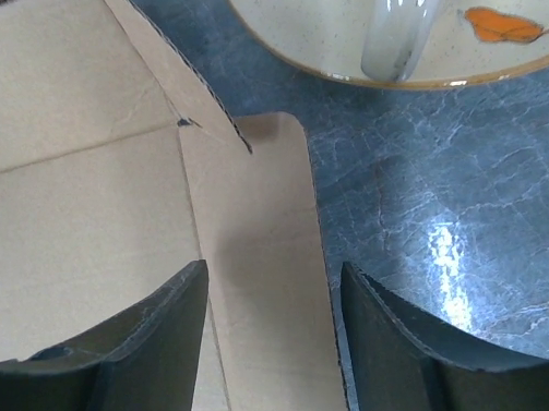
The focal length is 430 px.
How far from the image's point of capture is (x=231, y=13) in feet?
0.662

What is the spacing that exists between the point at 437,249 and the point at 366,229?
0.107 feet

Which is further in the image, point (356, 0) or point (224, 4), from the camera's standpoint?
point (224, 4)

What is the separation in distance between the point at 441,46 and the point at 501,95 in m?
0.037

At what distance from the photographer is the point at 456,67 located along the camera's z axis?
0.525 ft

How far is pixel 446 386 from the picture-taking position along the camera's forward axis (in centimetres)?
5.9

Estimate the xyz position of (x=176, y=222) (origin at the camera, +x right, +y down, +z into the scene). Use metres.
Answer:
(-0.041, 0.007, 0.178)

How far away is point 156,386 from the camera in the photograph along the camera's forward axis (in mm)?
90

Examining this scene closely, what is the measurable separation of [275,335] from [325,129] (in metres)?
0.094

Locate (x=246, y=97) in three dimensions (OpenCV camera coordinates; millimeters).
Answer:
(-13, -51, 204)

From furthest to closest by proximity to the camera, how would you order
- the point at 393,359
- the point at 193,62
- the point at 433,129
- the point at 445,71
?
the point at 193,62
the point at 433,129
the point at 445,71
the point at 393,359

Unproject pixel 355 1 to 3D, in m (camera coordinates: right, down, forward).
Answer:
(0.034, -0.085, 0.177)

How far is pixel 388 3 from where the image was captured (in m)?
0.109

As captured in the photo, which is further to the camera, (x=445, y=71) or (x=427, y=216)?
(x=427, y=216)

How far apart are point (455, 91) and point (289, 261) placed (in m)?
0.103

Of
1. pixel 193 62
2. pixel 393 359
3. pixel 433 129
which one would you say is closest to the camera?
pixel 393 359

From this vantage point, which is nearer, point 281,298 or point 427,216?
point 281,298

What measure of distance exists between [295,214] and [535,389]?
0.388 feet

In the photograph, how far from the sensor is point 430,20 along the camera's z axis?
0.358ft

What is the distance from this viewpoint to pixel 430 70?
0.162m

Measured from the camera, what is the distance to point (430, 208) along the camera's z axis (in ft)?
0.621

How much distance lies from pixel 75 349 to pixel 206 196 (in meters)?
0.099

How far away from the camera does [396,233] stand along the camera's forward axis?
194 millimetres
